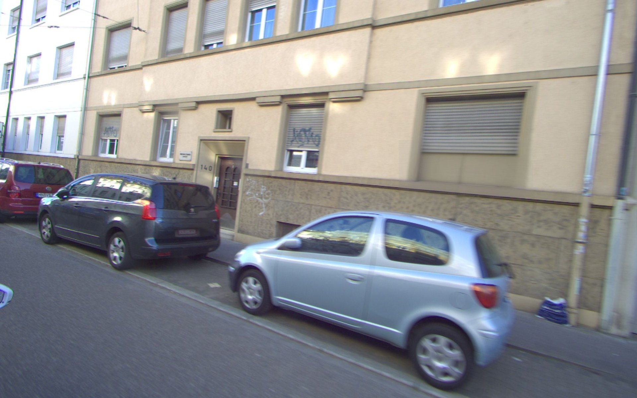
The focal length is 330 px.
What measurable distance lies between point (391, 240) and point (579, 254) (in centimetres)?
380

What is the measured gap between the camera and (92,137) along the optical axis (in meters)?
13.9

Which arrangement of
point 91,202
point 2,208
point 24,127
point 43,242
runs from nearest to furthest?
point 91,202 → point 43,242 → point 2,208 → point 24,127

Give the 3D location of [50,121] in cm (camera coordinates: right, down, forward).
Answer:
(-1338, -411, 1624)

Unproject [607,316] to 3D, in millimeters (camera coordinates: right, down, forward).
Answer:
(4476, 1624, 5098)

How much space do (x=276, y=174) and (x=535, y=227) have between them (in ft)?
19.0

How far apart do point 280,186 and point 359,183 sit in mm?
2268

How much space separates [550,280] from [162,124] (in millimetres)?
12231

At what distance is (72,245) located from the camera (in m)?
7.04

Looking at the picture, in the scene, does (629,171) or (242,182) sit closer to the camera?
(629,171)

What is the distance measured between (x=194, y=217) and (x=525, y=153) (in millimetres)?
6024

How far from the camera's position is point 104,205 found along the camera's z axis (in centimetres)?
579

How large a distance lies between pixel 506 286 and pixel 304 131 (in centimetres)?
641

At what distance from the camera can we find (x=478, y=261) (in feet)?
9.96

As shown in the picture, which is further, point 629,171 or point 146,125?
point 146,125

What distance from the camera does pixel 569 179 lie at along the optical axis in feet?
18.2

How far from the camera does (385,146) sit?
283 inches

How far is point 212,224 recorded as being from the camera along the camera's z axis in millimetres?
6409

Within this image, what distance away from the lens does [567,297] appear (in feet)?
17.7

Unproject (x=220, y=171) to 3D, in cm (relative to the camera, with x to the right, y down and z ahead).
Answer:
(-324, -113, 1063)

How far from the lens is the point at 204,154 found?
34.2 feet

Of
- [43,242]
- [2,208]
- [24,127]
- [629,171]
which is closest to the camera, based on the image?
[629,171]
